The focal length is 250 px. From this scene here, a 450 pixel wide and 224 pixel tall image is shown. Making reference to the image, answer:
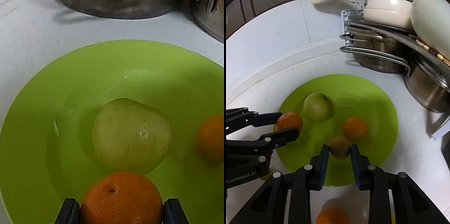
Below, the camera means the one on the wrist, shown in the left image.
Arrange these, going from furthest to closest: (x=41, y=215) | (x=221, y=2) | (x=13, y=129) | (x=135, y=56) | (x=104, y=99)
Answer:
1. (x=221, y=2)
2. (x=135, y=56)
3. (x=104, y=99)
4. (x=13, y=129)
5. (x=41, y=215)

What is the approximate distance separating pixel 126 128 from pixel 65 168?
0.06m

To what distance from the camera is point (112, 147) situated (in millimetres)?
141

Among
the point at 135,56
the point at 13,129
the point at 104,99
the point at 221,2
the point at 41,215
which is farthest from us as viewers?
the point at 221,2

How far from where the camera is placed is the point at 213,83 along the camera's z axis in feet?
0.71

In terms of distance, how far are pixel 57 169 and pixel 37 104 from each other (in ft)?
0.17

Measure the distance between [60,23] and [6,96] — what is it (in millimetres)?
126

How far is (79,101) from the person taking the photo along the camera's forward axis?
0.667 feet

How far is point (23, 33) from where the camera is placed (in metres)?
0.28

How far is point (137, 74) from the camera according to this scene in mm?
226

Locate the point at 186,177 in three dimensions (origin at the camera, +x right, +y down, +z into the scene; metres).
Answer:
(0.053, 0.045, 0.169)

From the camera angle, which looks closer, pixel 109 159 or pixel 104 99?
pixel 109 159

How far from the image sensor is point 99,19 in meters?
0.30

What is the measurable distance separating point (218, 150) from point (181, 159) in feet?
0.10

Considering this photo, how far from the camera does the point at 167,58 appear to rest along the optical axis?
0.759ft

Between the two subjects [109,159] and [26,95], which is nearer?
[109,159]

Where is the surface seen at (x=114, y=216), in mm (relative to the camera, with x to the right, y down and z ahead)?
(1, 45, 103)

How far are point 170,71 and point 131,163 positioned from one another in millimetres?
117

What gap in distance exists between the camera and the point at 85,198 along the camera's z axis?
0.377 feet

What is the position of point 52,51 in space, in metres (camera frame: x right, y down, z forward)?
(-0.062, -0.064, 0.255)

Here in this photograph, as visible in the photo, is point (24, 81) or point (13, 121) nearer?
point (13, 121)

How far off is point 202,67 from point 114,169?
0.14 meters

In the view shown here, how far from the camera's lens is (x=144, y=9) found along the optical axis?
0.29 meters
